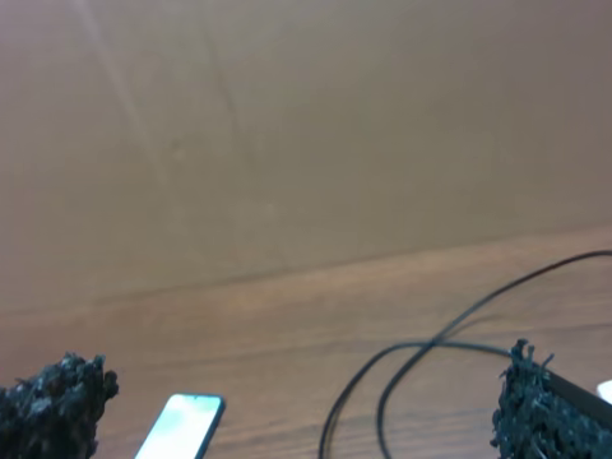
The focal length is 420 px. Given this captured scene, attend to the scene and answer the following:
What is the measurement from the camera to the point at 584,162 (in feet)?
1.663

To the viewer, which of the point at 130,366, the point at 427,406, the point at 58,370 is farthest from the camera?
the point at 130,366

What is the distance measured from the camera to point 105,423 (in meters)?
0.495

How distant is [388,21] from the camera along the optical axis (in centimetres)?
46.0

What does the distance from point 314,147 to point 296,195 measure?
7.7cm

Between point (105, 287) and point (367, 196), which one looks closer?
point (367, 196)

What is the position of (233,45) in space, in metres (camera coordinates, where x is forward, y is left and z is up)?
(0.498, 0.087, 0.223)

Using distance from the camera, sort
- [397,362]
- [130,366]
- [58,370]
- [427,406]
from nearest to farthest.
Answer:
[58,370] < [427,406] < [397,362] < [130,366]

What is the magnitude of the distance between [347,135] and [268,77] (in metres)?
0.123

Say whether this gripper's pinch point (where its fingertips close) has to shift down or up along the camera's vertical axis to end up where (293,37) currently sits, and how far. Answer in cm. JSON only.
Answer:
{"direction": "up", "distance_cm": 26.0}

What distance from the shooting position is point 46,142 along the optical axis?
1.986ft

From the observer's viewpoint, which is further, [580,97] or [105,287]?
[105,287]

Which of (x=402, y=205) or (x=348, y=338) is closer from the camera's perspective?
(x=348, y=338)

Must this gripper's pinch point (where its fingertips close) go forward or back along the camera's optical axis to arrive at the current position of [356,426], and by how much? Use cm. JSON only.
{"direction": "forward", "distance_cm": 30.5}

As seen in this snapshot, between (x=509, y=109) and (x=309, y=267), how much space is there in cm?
35.0

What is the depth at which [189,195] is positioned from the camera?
617 mm

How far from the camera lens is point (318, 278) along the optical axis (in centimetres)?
61.8

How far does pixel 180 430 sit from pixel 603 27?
24.49 inches

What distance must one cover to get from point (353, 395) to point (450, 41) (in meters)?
0.401

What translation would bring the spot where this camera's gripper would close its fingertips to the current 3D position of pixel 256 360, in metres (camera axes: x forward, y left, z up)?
(0.418, 0.060, -0.127)

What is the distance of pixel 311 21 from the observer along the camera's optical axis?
1.548ft

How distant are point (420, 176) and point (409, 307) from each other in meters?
0.172

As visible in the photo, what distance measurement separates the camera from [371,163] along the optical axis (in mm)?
549

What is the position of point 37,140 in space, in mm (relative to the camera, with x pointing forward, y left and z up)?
(606, 397, 131)

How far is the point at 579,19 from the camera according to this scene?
430 millimetres

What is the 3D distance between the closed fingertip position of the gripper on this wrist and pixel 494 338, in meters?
0.405

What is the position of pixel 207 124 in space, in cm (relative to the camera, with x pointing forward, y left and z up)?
(55.5, 13.2, 14.1)
